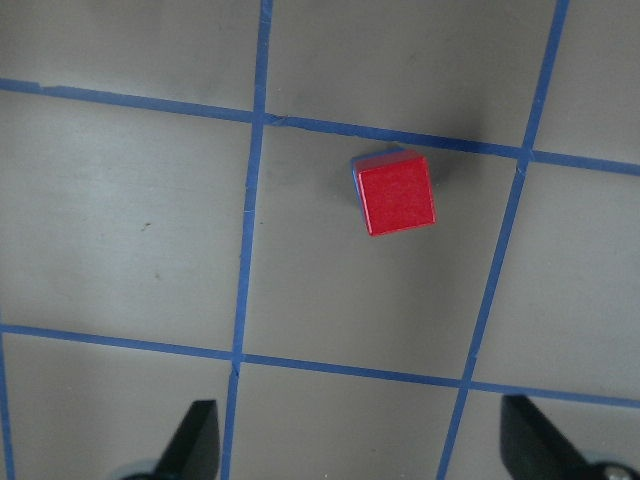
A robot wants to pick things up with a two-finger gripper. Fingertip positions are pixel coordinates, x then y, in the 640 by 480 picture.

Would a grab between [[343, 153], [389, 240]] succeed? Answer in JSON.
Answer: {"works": true}

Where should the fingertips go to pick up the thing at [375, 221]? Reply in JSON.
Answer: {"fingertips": [[345, 199], [437, 178]]}

